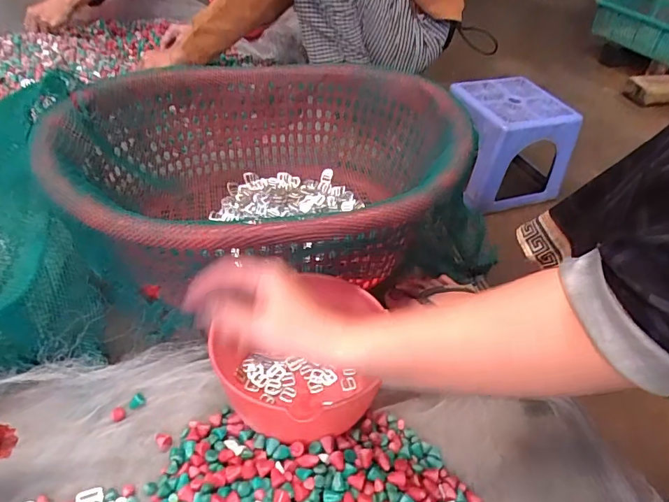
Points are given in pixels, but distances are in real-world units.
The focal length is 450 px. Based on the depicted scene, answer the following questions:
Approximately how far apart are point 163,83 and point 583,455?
0.729 m

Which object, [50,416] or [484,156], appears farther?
[484,156]

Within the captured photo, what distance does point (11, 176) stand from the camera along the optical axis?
1.738 feet

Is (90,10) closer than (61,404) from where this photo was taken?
No

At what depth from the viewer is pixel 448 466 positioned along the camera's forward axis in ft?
1.554

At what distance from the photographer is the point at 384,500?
419mm

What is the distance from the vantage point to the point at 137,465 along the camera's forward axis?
0.454 m

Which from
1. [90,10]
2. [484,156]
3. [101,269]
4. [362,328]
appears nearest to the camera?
[362,328]

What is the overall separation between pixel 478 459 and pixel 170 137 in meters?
0.630

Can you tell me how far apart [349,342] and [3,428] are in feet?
1.081

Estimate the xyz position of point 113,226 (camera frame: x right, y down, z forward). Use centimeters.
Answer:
(-21.4, -2.3, 43.2)

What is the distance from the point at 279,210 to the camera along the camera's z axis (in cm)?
73.8

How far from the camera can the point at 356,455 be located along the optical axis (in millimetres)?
448

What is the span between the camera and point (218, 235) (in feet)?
1.448

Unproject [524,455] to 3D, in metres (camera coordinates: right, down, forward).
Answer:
(0.205, 0.220, 0.481)

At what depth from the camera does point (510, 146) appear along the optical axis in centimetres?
91.6

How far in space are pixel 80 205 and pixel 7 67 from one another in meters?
0.713

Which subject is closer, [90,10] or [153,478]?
[153,478]

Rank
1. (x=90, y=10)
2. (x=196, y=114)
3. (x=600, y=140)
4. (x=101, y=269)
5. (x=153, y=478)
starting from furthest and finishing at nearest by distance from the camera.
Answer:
1. (x=600, y=140)
2. (x=90, y=10)
3. (x=196, y=114)
4. (x=101, y=269)
5. (x=153, y=478)

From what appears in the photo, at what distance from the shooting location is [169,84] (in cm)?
67.5

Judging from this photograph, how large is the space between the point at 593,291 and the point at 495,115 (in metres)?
0.701

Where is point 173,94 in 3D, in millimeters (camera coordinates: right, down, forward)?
(-249, -243, 691)

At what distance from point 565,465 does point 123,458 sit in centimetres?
46.5
